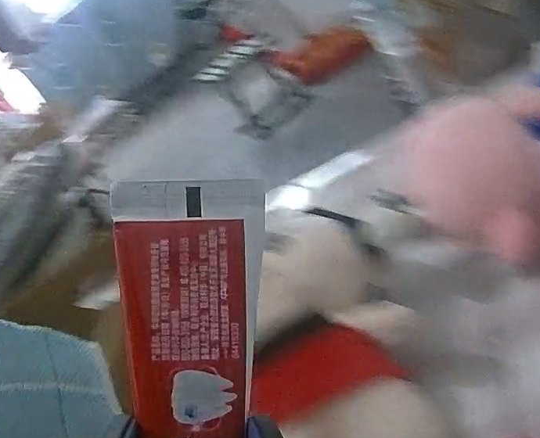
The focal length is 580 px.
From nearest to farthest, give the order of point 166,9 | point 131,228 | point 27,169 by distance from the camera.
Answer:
point 131,228, point 27,169, point 166,9

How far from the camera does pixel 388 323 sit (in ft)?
0.99

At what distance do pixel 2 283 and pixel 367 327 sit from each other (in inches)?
40.73

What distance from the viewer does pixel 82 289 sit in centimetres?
62.8

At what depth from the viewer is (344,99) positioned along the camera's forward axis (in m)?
2.08

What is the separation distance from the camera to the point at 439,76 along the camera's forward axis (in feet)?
2.94

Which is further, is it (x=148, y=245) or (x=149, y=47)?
(x=149, y=47)

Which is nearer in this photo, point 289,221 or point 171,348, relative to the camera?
point 171,348

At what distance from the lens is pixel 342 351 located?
30.2 centimetres

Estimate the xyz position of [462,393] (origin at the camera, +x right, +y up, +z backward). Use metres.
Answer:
(0.110, -0.094, -0.306)

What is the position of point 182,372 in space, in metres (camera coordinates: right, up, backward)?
(-0.016, -0.029, -0.108)

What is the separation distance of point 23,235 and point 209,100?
214.4cm

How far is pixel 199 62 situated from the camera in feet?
12.57

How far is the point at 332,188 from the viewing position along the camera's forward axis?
600 millimetres

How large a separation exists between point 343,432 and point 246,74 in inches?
96.88

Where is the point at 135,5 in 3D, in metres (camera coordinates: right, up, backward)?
(-0.897, 1.518, -3.859)

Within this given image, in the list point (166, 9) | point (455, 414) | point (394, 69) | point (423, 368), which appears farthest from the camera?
point (166, 9)

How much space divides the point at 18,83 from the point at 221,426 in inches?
175.01

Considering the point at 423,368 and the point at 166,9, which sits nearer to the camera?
the point at 423,368

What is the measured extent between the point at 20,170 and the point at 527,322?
137.4cm

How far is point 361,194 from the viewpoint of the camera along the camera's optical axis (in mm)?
553

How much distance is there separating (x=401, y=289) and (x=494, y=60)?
19.79 inches

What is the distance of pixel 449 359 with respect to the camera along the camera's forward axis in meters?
0.34
